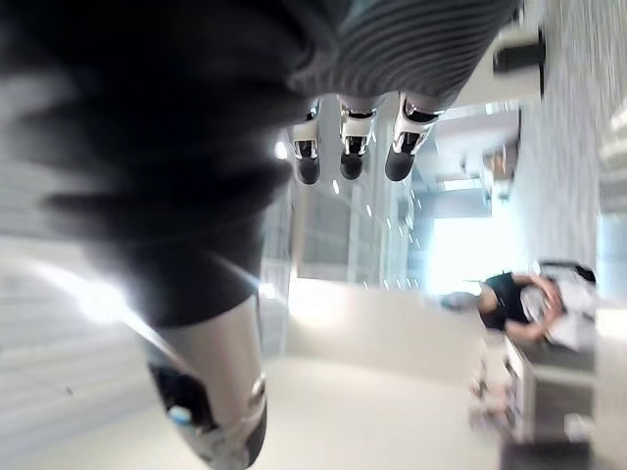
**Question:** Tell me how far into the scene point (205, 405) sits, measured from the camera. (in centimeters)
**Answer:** The camera is separated from point (205, 405) by 8.7 cm.

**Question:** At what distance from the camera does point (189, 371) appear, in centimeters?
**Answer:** From the viewpoint of this photo, point (189, 371) is 7.9 cm away.

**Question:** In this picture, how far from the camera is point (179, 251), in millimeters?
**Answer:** Point (179, 251) sits 61 mm from the camera.

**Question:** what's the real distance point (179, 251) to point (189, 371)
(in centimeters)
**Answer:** The 3D distance between point (179, 251) and point (189, 371) comes to 3.8 cm.

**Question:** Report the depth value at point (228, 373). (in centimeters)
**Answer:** The z-distance from the camera to point (228, 373) is 8.5 cm.

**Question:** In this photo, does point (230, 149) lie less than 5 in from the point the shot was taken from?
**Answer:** yes

